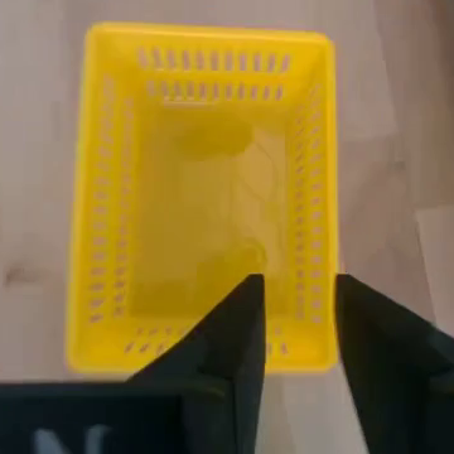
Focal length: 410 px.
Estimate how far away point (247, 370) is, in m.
0.067
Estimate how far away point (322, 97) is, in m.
0.192
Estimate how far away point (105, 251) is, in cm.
19.5
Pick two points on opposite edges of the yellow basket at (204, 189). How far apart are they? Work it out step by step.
True size ~ 11.4 cm
Opposite edges: (75, 198), (337, 198)
Size in pixels = 337 - 75 = 262 px
